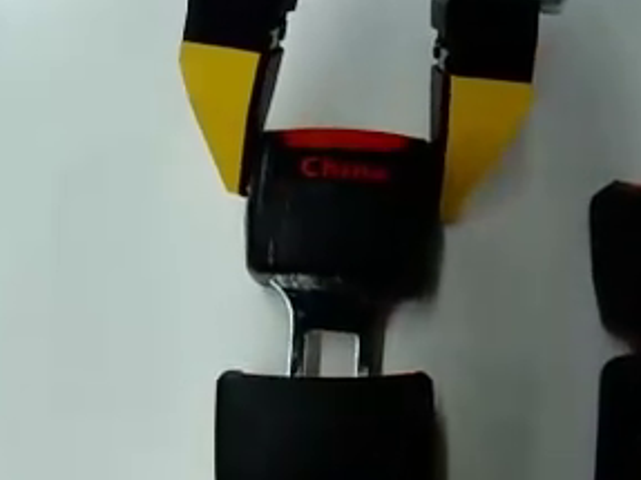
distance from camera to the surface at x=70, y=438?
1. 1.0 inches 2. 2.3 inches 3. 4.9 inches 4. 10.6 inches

3. 4.9 inches

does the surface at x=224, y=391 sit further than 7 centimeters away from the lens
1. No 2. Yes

2. Yes

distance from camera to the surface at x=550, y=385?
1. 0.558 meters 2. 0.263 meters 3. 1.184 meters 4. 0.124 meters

4. 0.124 meters

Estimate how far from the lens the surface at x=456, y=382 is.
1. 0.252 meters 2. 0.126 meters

2. 0.126 meters

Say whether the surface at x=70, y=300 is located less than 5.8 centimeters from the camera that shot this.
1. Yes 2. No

2. No

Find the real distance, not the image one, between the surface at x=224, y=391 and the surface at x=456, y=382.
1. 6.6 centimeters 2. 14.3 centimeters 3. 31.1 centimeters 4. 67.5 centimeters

1. 6.6 centimeters

